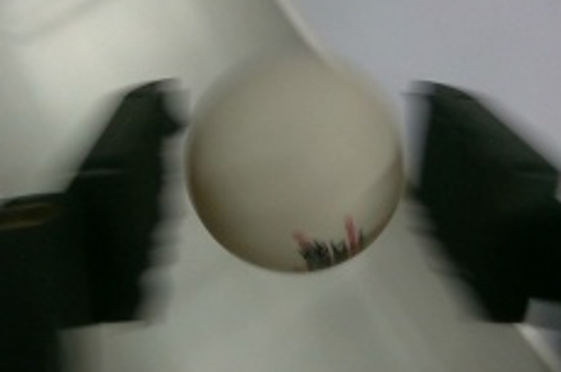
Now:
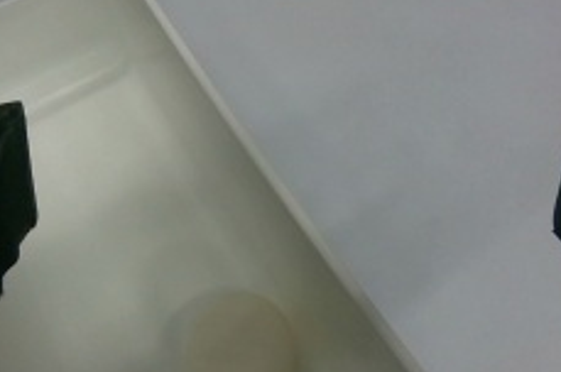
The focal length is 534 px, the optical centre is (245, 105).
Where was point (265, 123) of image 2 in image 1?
[313, 23]
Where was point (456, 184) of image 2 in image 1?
[512, 89]
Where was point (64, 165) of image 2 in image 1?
[104, 66]
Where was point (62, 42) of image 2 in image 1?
out of view
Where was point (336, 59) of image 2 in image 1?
out of view
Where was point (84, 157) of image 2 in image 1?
[124, 59]
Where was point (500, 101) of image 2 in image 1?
out of view
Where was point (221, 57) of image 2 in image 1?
out of view
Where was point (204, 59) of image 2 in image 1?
out of view
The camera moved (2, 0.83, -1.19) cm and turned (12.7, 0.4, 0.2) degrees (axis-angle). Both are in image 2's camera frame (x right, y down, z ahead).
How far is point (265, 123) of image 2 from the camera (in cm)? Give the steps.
Match in image 1: (313, 23)
Lens distortion: small
With the camera's turn undone = (313, 23) rotated by (-12.7, -0.4, -0.2) degrees = (309, 142)
Shift in x = 309 - 265 = 44 px
Pixels from centre = 309 - 245 = 64 px
Depth = (focal length · move right - pixels from centre · move ahead) / shift = (534 · 2 - 64 · (-1.19)) / 44 = (1068 - (-76.16)) / 44 = 1144.16 / 44 = 26.0 cm
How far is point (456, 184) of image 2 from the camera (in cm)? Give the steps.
Match in image 1: (512, 89)
Lens distortion: small
With the camera's turn undone = (512, 89) rotated by (-12.7, -0.4, -0.2) degrees = (512, 208)
Shift in x = 512 - 456 = 56 px
Pixels from centre = 512 - 245 = 267 px
Depth = (focal length · move right - pixels from centre · move ahead) / shift = (534 · 2 - 267 · (-1.19)) / 56 = (1068 - (-317.73)) / 56 = 1385.73 / 56 = 24.7 cm
